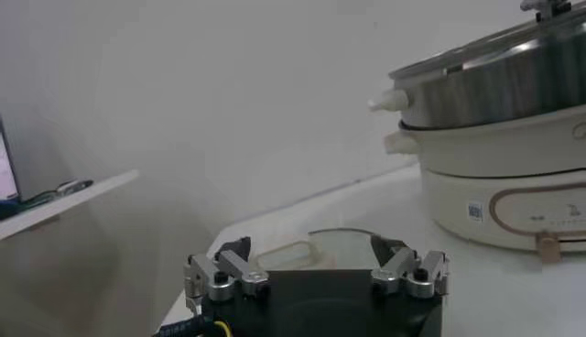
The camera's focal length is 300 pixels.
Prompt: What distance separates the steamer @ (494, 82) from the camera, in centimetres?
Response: 26.0

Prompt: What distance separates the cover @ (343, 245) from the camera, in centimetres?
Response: 45.7

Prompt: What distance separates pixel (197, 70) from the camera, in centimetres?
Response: 66.7

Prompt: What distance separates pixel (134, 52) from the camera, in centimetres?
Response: 66.3

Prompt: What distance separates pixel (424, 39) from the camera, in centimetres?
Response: 63.1

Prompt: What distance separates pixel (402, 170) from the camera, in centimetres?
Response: 68.2

